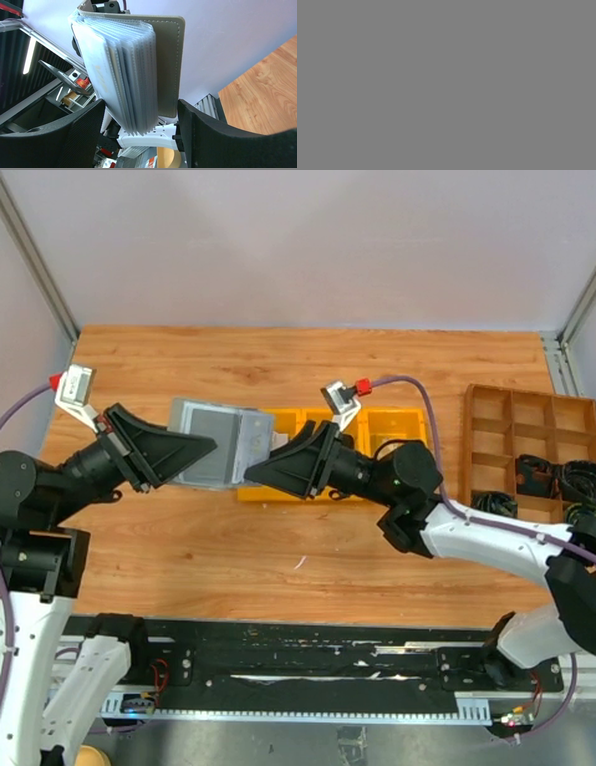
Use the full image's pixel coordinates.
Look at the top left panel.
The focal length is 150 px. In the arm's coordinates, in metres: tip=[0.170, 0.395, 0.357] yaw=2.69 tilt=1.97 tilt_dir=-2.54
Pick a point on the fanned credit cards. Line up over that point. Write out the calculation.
Fanned credit cards: at (102, 70)
Going straight down, the gripper lands at: (157, 115)
Error right in the image ≈ 0.011 m (measured in the arm's xy plane; from this camera angle, the point appears left of the landing spot)
Error up in the image ≈ -0.029 m (measured in the arm's xy plane; from this camera angle, the point appears above the landing spot)
Image right, in the arm's axes = (cos(yaw), sin(yaw)) = (cos(2.69), sin(2.69)) = (-0.900, 0.436)
Image up, in the arm's axes = (-sin(yaw), cos(yaw)) = (-0.436, -0.900)
Move = error right * image right + error up * image up = 0.011 * (-0.900, 0.436) + (-0.029) * (-0.436, -0.900) = (0.003, 0.031) m
Target = tip + move = (0.170, 0.395) + (0.003, 0.031) = (0.173, 0.426) m
Distance to move = sqrt(0.003^2 + 0.031^2) = 0.031 m
Lined up before the move (within 0.02 m)? 0.031 >= 0.02, so no
